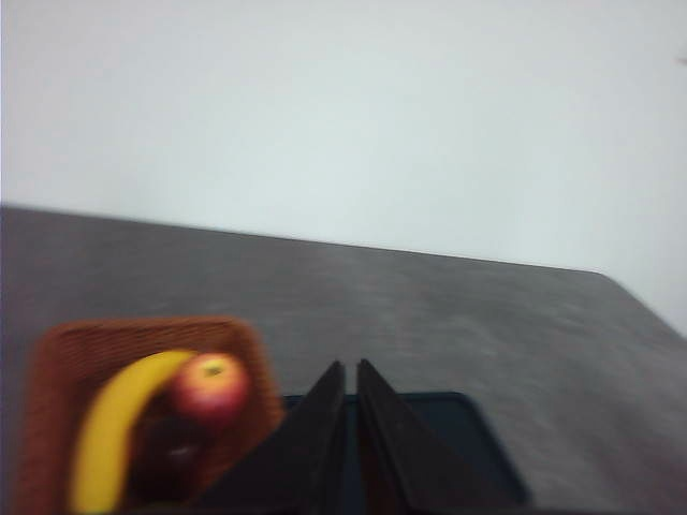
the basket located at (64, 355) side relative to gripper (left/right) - left
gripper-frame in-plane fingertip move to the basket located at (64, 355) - 0.257 metres to the left, 0.164 metres down
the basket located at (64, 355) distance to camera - 0.437 metres
